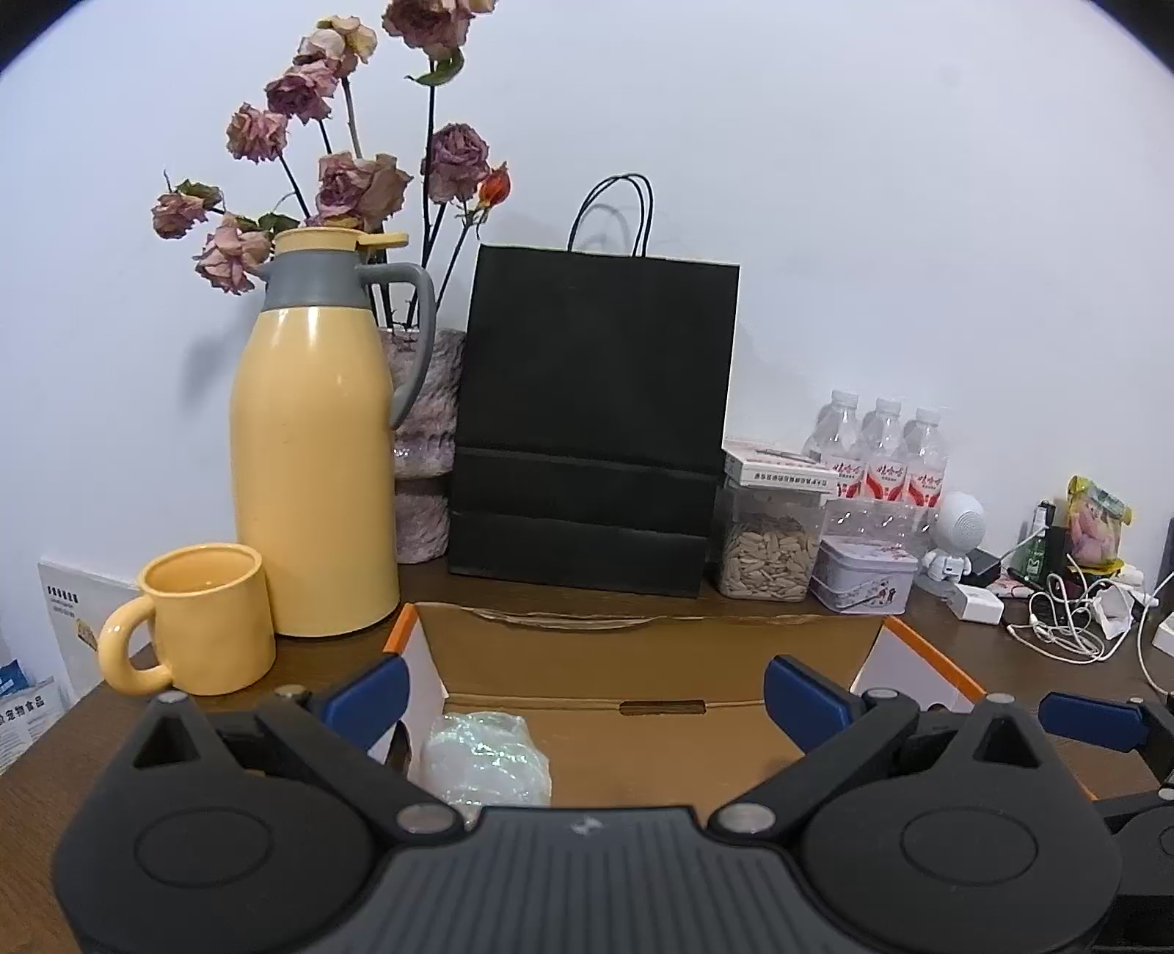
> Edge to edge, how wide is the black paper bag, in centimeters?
25.0
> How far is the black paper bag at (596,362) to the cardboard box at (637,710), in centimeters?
31.0
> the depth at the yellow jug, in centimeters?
34.5
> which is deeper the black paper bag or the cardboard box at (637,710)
black paper bag
